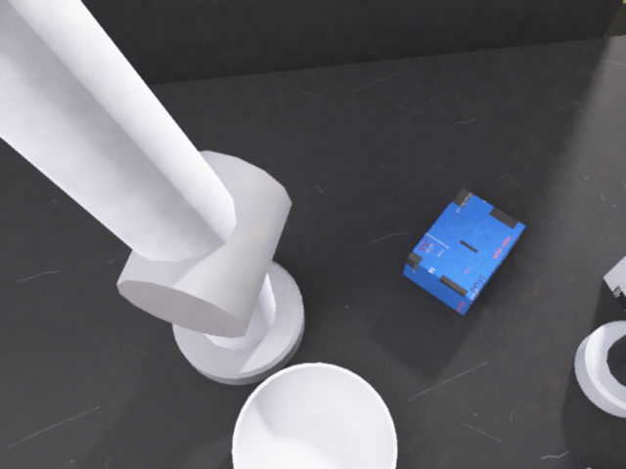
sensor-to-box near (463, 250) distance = 23.5 in
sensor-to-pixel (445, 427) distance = 22.3 in
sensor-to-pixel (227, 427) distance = 22.5 in
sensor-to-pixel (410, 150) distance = 27.9 in
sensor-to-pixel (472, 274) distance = 23.1 in
